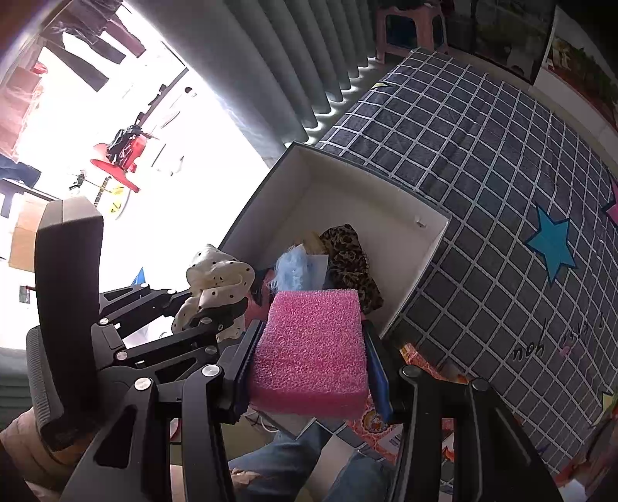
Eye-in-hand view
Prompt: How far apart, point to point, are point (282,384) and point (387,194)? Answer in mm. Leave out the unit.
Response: 237

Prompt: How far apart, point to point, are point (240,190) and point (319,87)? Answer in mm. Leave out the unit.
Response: 636

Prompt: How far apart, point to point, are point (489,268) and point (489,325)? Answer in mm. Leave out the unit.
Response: 79

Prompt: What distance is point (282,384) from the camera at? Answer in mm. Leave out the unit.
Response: 81

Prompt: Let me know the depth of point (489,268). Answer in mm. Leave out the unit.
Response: 264

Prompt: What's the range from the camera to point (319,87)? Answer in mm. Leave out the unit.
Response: 858

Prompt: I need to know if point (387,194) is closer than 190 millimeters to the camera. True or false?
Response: False.

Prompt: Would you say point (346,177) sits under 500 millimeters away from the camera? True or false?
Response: True.

